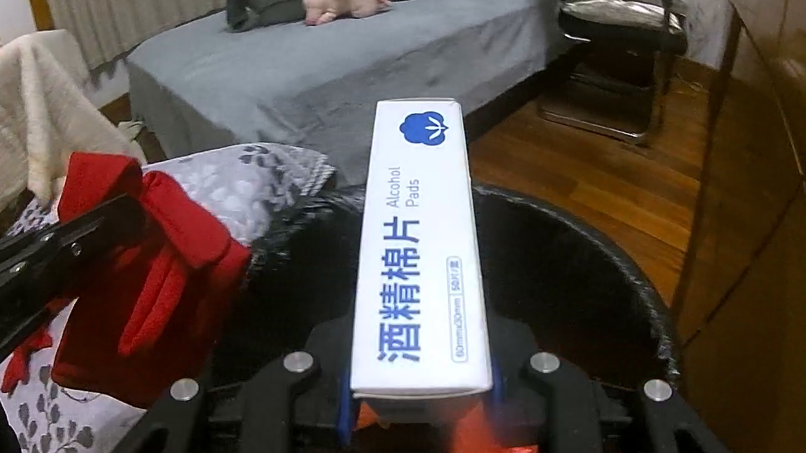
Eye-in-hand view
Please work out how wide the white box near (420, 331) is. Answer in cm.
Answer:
3.0 centimetres or so.
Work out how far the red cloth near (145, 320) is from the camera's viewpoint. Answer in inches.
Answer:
It's 4.2 inches away.
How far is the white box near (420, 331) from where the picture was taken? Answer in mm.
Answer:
Estimated at 81 millimetres.
